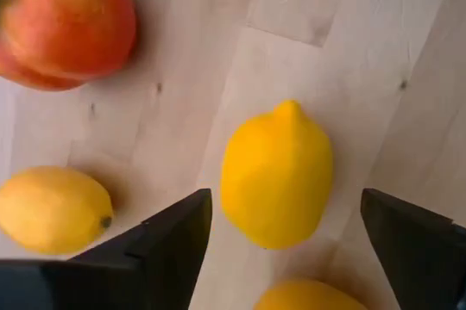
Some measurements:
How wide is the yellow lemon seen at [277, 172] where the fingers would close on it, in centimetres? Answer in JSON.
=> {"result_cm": 5.3}
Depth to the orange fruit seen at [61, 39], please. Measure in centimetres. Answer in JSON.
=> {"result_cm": 12.2}
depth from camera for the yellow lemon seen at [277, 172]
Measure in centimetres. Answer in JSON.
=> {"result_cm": 11.7}
